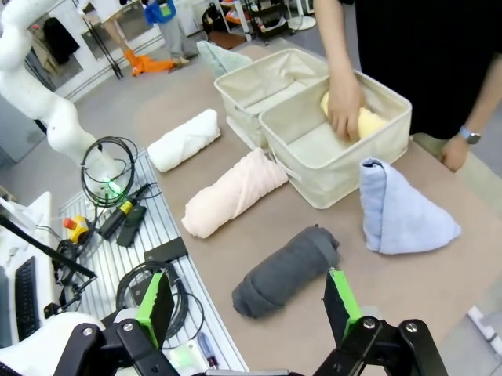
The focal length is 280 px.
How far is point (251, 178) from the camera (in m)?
0.603
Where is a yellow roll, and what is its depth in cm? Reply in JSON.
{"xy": [370, 121], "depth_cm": 56.6}
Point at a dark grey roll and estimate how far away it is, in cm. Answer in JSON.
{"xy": [307, 256], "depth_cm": 46.3}
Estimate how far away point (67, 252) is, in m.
0.855
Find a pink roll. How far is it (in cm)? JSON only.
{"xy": [255, 176], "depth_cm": 60.5}
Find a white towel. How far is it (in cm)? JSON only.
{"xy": [182, 142], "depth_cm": 74.2}
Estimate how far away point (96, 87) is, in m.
3.657
